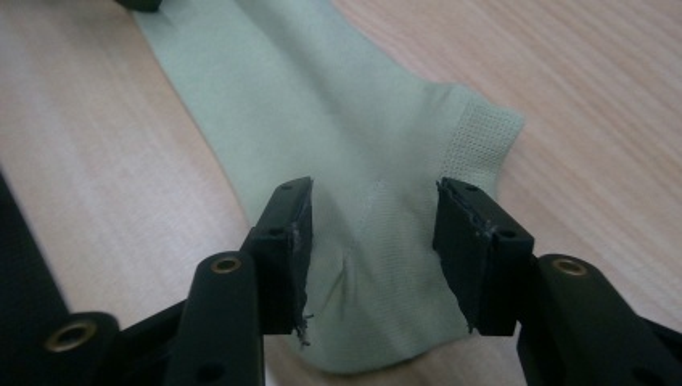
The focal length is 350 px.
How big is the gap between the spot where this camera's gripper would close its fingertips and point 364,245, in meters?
0.020

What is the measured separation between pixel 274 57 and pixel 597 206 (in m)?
0.125

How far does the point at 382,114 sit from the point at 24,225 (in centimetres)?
12.2

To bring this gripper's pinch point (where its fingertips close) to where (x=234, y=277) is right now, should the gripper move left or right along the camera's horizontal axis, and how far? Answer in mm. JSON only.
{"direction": "left", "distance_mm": 28}

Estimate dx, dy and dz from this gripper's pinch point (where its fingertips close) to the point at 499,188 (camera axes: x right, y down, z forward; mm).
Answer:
(43, -8, 1)

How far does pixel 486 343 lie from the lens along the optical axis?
0.101 meters

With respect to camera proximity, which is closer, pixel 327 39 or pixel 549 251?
pixel 549 251

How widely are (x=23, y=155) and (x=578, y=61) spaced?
0.672 feet

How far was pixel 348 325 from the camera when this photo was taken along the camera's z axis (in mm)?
102

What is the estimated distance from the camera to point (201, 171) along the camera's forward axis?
0.389 ft

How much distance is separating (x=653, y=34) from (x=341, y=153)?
0.133 metres

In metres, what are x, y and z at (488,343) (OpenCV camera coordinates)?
(0.043, 0.044, 0.101)

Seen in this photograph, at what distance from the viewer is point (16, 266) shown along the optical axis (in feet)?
0.354

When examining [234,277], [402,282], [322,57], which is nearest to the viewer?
[234,277]

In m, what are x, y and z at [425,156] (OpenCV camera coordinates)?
(0.024, -0.010, 0.101)

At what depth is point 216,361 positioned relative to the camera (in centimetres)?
4.6

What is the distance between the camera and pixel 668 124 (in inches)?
4.88

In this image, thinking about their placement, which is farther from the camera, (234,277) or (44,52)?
(44,52)

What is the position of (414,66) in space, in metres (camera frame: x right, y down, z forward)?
(0.028, -0.048, 0.132)

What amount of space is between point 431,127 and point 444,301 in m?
0.049

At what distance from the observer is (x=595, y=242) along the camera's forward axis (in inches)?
4.34

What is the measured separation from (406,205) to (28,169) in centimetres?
12.8

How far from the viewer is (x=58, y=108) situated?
127 millimetres

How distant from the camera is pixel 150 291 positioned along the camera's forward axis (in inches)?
4.17

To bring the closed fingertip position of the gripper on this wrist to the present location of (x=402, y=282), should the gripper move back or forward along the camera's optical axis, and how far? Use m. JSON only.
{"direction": "back", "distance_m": 0.021}

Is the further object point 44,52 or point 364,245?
point 44,52

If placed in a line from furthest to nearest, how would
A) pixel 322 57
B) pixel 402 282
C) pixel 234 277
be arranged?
pixel 322 57, pixel 402 282, pixel 234 277
